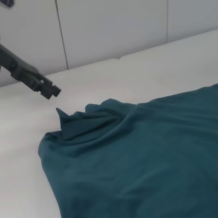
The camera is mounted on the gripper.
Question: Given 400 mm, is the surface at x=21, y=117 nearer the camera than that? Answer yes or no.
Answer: no

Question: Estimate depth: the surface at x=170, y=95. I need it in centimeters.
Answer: 63.3 cm

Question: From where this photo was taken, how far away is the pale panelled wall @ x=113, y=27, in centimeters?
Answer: 88.8 cm

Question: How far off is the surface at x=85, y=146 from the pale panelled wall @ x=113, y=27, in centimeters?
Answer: 51.9 cm

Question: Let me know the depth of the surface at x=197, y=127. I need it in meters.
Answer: 0.514 m

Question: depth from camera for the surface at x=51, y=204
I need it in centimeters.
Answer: 39.5 cm

